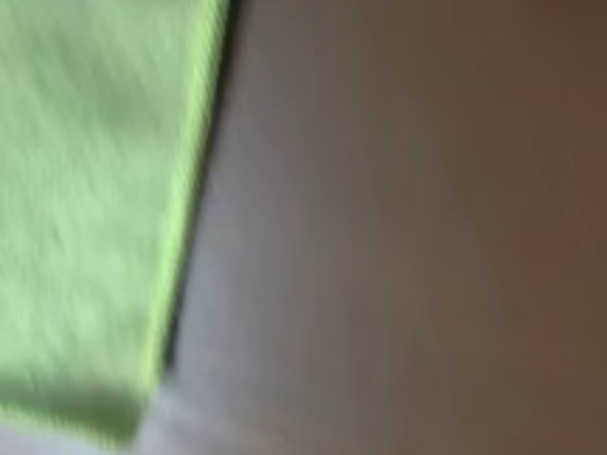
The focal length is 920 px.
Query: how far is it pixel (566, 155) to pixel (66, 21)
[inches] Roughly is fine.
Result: Looks like 5 in.
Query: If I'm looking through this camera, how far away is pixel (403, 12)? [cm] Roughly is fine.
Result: Roughly 20 cm from the viewpoint.
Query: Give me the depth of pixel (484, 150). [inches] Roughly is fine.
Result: Somewhere near 8 in.
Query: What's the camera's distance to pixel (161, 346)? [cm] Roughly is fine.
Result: Estimated at 23 cm.
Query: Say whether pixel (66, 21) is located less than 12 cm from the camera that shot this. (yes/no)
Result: no
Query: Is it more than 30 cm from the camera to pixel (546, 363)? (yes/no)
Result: no
